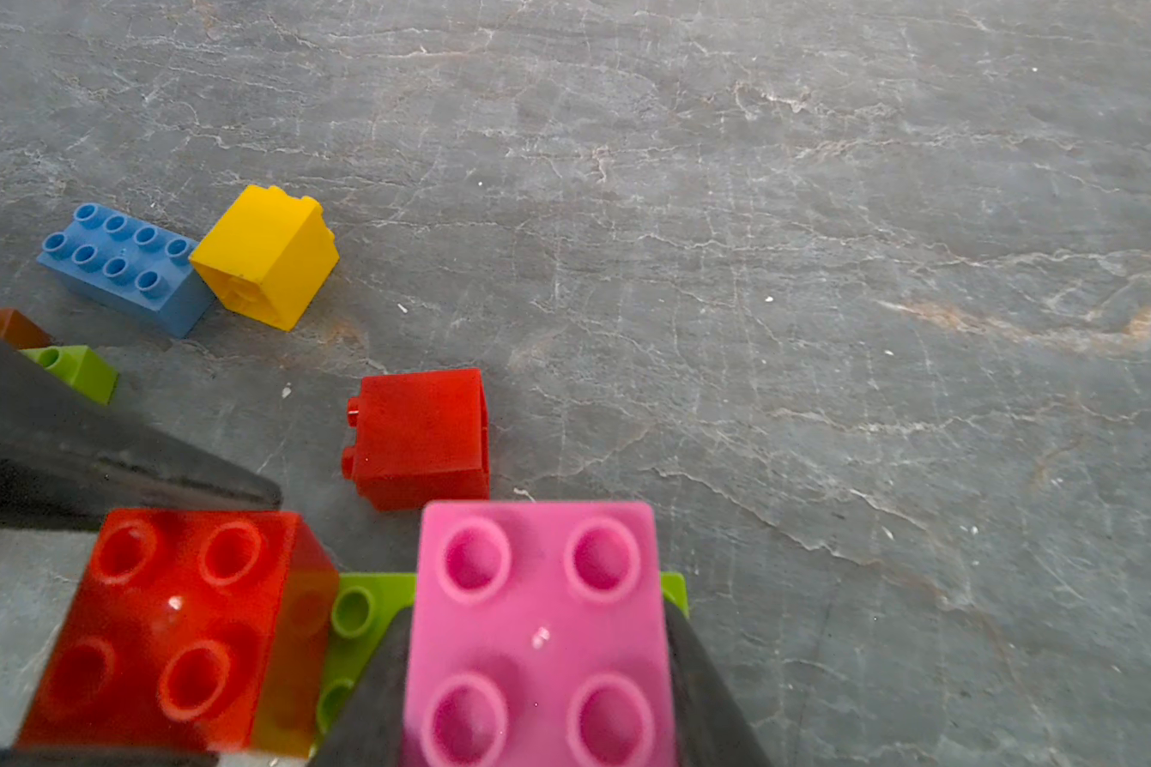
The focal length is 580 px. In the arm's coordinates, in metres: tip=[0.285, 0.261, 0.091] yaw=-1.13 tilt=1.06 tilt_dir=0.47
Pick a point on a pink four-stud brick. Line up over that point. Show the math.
Pink four-stud brick: at (537, 658)
Where the gripper would land: (538, 635)
Offset right in the image ≈ 0.002 m
Offset up in the image ≈ -0.005 m
Image right, in the arm's axes = (cos(yaw), sin(yaw)) = (cos(-1.13), sin(-1.13)) = (0.427, -0.904)
Image up, in the arm's axes = (-sin(yaw), cos(yaw)) = (0.904, 0.427)
Move = offset right * image right + offset up * image up = 0.002 * (0.427, -0.904) + (-0.005) * (0.904, 0.427) = (-0.004, -0.004) m
Target = tip + move = (0.285, 0.261) + (-0.004, -0.004) = (0.281, 0.257) m
Length of the move = sqrt((-0.004)^2 + (-0.004)^2) = 0.006 m
Already lined up (within 0.02 m)? 0.006 < 0.02, so yes
